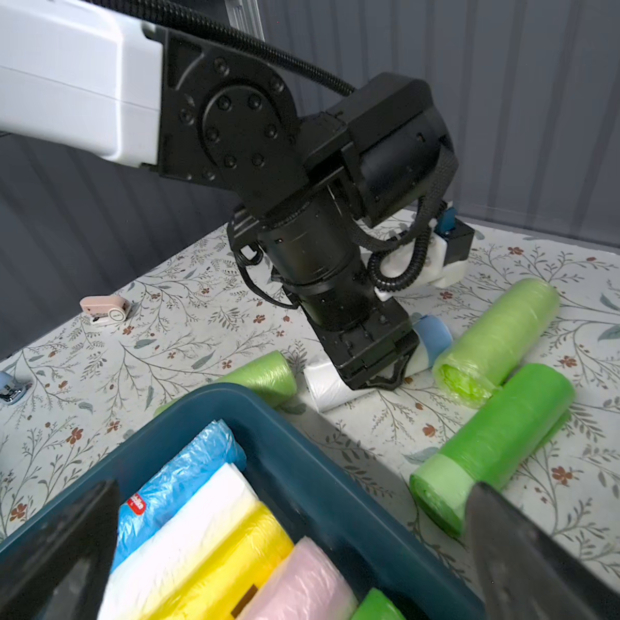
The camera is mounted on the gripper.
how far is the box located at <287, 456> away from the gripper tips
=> 18.8 centimeters
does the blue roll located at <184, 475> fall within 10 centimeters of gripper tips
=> no
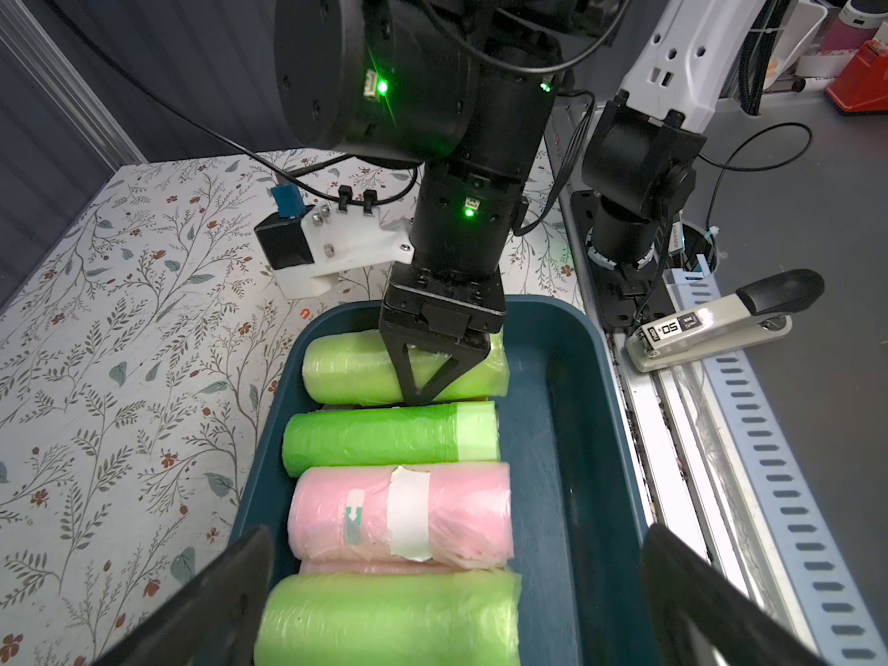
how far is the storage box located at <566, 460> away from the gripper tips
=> 22.9 centimeters
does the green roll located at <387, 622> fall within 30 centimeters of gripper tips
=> yes
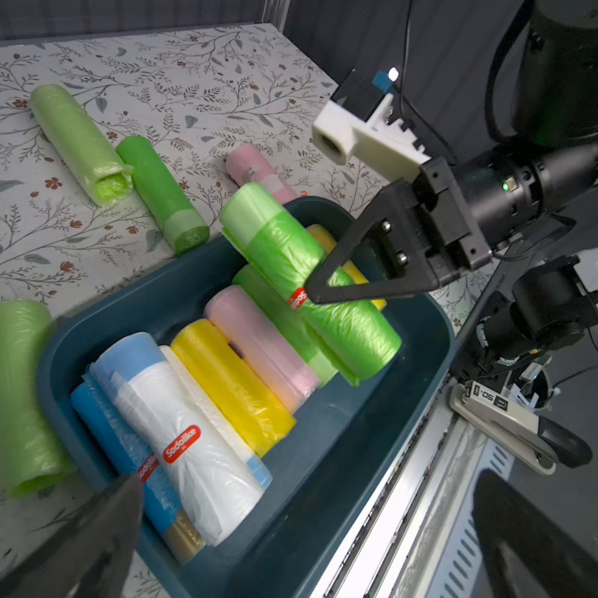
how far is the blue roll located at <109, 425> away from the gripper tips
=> 21.0 centimeters
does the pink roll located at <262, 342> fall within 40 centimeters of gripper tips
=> yes
